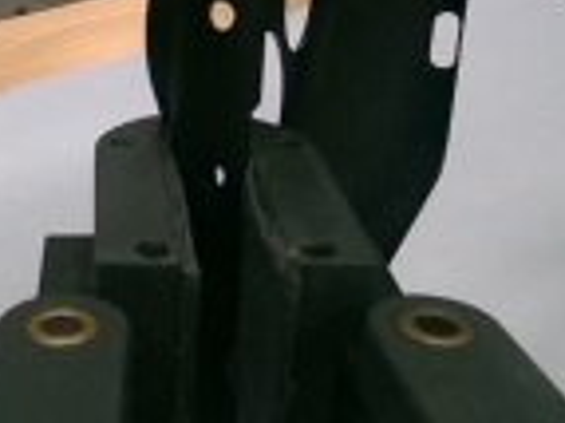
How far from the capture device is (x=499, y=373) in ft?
0.23

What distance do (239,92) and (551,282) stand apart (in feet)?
1.13

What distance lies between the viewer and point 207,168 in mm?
99

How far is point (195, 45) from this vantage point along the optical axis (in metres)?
0.10

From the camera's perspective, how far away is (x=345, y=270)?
8.0 cm

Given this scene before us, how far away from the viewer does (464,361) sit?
0.07 m

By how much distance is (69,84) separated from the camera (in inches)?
17.89

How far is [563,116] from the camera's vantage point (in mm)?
515

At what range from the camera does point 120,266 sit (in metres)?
0.08

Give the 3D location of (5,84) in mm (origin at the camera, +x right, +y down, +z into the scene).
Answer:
(-161, -74, 479)

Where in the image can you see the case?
(341, 41)

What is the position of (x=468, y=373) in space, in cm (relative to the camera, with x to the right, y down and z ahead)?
(1.4, 1.2, 7.0)
